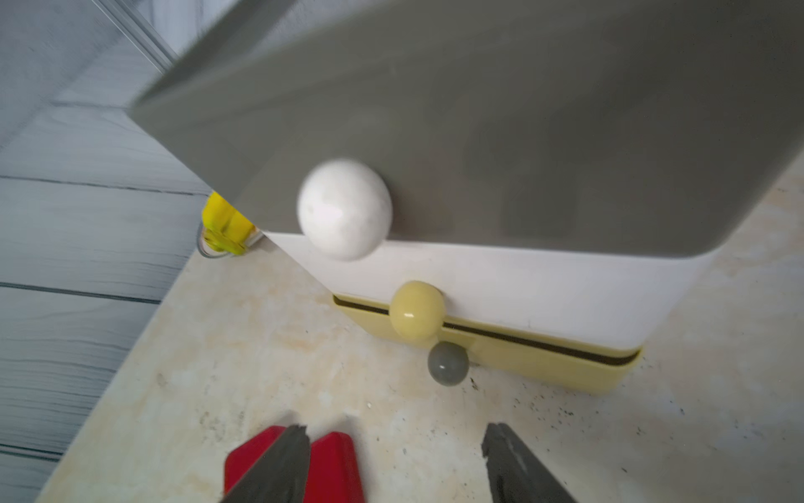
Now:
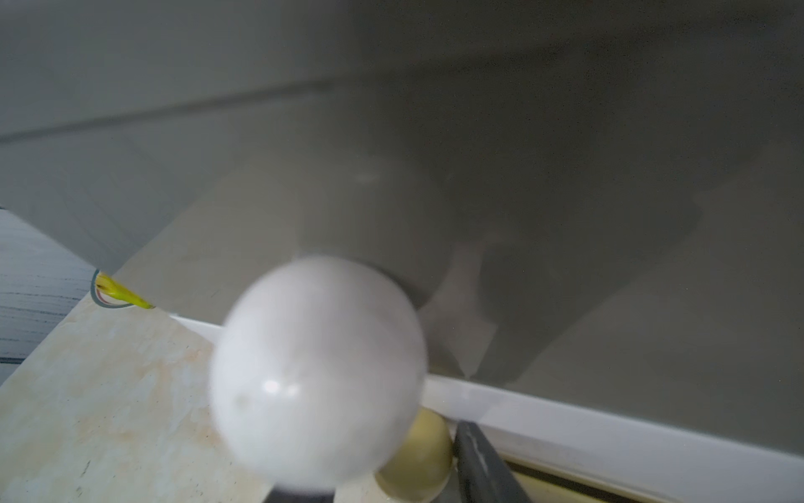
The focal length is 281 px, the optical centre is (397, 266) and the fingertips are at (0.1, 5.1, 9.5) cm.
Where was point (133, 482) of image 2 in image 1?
[246, 372]
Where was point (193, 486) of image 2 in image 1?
[284, 373]
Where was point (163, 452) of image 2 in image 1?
[262, 354]
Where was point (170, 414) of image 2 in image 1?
[263, 330]
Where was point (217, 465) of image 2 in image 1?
[298, 360]
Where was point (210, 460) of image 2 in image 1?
[293, 358]
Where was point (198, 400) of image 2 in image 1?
[280, 320]
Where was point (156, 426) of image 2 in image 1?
[255, 338]
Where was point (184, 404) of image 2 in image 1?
[271, 323]
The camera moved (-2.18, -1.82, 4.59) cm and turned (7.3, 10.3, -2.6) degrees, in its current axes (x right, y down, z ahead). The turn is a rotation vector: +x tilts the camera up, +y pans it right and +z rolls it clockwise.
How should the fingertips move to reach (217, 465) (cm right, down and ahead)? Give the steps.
Same point in image 1: (298, 360)
Lens distortion: small, but non-square pixels can throw off triangulation
Depth ≈ 21.2 cm
Right of the camera ≈ -13.6 cm
Down from the camera ≈ 13.9 cm
Offset = (right, down, depth) − fingertips = (-13.6, 13.9, 21.2) − (0.1, 5.1, 9.5) = (-13.7, 8.8, 11.7) cm
Would the fingertips close on that exact spot? no
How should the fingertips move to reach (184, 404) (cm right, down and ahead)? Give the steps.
Same point in image 1: (271, 323)
Lens distortion: small, but non-square pixels can throw off triangulation
Depth ≈ 24.9 cm
Right of the camera ≈ -18.9 cm
Down from the camera ≈ 11.3 cm
Offset = (right, down, depth) − fingertips = (-18.9, 11.3, 24.9) − (0.1, 5.1, 9.5) = (-19.0, 6.2, 15.4) cm
Would the fingertips close on that exact spot? no
